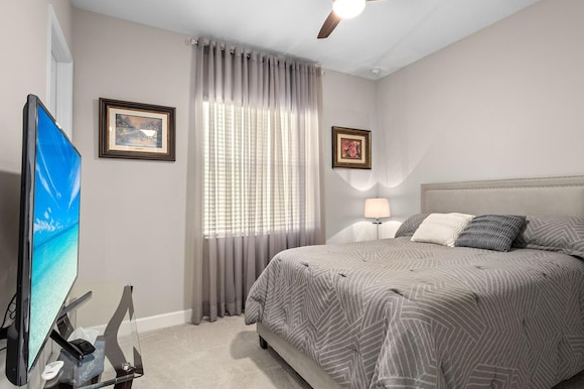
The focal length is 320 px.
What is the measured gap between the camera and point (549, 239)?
6.85 ft

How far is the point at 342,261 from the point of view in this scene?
188 cm

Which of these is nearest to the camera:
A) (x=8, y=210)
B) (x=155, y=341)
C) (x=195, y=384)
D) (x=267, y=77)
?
(x=8, y=210)

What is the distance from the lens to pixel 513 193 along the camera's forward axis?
2641mm

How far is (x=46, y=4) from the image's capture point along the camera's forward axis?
178 centimetres

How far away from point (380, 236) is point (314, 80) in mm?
2053

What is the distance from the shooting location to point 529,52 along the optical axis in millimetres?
2648

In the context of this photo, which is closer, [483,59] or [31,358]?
[31,358]

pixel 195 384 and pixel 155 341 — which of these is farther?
pixel 155 341

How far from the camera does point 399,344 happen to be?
118 centimetres

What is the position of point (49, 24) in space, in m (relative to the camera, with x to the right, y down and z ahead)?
(-1.31, -0.92, 1.81)

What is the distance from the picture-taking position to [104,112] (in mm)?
2701

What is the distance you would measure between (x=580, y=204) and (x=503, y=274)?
1278 mm

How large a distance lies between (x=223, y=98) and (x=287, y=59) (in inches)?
34.5

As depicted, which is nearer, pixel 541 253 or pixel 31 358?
pixel 31 358

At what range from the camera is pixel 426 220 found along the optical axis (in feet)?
9.24

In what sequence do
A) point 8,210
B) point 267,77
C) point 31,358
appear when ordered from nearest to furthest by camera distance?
point 31,358 < point 8,210 < point 267,77

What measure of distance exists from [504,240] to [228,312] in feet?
7.99

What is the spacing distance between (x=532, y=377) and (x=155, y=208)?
9.32 ft

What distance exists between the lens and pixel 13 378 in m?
0.70

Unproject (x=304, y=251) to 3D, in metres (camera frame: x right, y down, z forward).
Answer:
(0.09, 0.40, 2.24)

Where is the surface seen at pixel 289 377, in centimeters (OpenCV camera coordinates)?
(-1, 113, 197)

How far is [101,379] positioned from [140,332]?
6.99 ft
